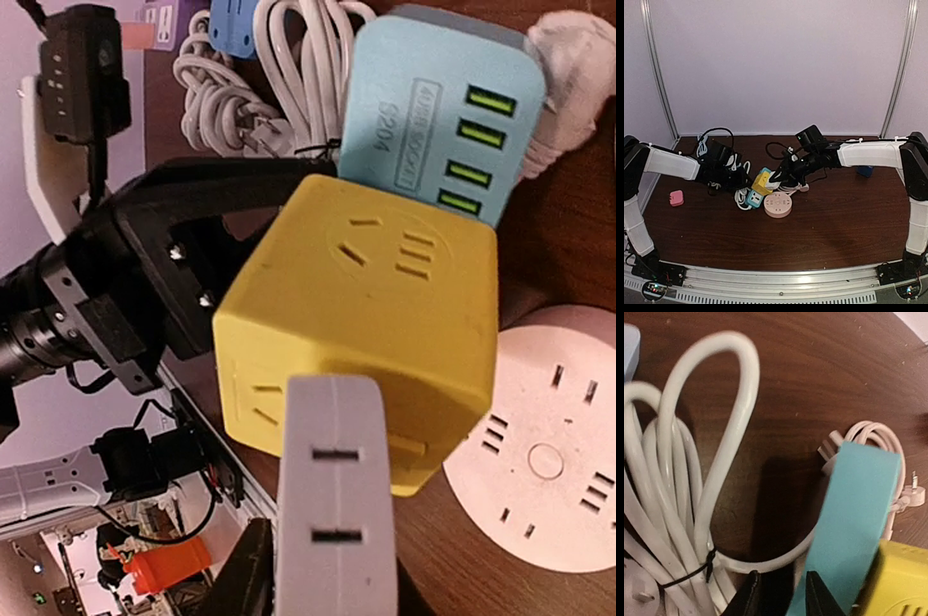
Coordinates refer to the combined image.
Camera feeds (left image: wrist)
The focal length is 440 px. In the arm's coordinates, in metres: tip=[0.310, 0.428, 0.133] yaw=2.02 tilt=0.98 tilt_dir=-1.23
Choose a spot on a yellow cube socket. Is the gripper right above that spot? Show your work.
Yellow cube socket: at (375, 322)
Where the gripper would land: (408, 484)
Error right in the picture ≈ -0.006 m
Error up in the picture ≈ 0.047 m
Picture right, in the arm's axes = (cos(yaw), sin(yaw)) = (cos(2.02), sin(2.02)) = (-0.434, 0.901)
Picture up, in the arm's axes = (-sin(yaw), cos(yaw)) = (-0.901, -0.434)
Move = error right × picture right + error up × picture up = -0.006 × (-0.434, 0.901) + 0.047 × (-0.901, -0.434) = (-0.040, -0.026) m
Target = tip + move = (0.310, 0.428) + (-0.040, -0.026) = (0.270, 0.402) m
Distance to move = √((-0.040)² + (-0.026)²) = 0.048 m
Lined up (within 0.02 m)? 0.048 ≥ 0.02, so no
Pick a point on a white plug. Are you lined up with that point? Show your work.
White plug: at (334, 481)
Where the gripper would land: (408, 484)
Error right in the picture ≈ 0.015 m, ignoring height (the point only appears left of the landing spot because of the viewpoint)
Error up in the picture ≈ 0.031 m
Picture right, in the arm's axes = (cos(yaw), sin(yaw)) = (cos(2.02), sin(2.02)) = (-0.434, 0.901)
Picture up, in the arm's axes = (-sin(yaw), cos(yaw)) = (-0.901, -0.434)
Move = error right × picture right + error up × picture up = 0.015 × (-0.434, 0.901) + 0.031 × (-0.901, -0.434) = (-0.034, 0.000) m
Target = tip + move = (0.310, 0.428) + (-0.034, 0.000) = (0.276, 0.428) m
Distance to move = √((-0.034)² + 0.000²) = 0.034 m
Lined up (within 0.02 m)? 0.034 ≥ 0.02, so no
